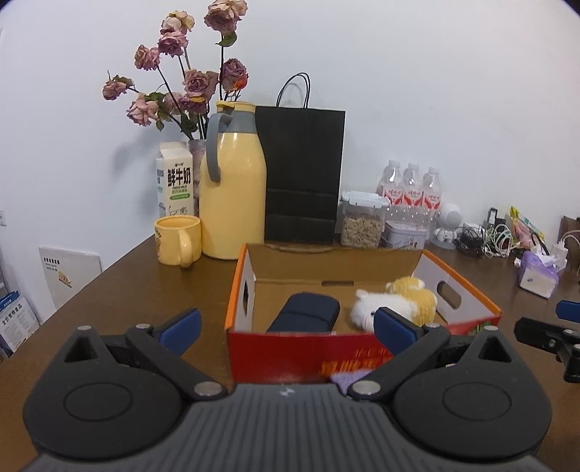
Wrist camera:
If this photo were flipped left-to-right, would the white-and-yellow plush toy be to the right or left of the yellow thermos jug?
left
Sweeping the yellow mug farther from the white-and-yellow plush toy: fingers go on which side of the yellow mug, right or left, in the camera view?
right
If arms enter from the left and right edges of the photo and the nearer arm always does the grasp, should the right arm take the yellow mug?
no
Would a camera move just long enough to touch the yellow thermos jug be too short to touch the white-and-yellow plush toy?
no
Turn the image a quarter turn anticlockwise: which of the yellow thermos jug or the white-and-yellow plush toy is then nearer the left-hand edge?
the yellow thermos jug
